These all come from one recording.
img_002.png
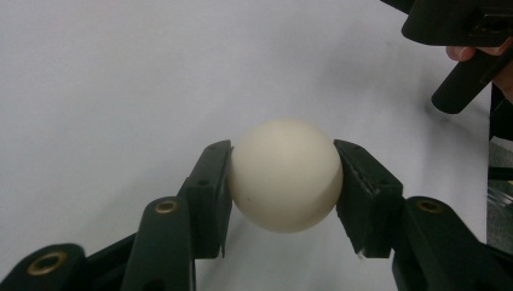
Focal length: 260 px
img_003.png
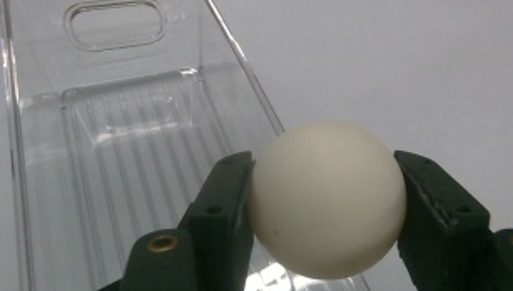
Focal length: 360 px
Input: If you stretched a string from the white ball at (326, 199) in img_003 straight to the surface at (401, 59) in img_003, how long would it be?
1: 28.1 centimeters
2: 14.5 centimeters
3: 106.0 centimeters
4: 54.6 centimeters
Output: 1: 28.1 centimeters
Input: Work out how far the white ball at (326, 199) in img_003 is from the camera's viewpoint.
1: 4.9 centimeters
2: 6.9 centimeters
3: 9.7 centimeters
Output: 2: 6.9 centimeters
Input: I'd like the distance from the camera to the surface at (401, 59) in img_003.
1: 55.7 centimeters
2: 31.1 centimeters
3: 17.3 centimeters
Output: 2: 31.1 centimeters
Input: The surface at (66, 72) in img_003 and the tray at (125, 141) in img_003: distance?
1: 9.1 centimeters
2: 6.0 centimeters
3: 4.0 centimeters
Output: 2: 6.0 centimeters
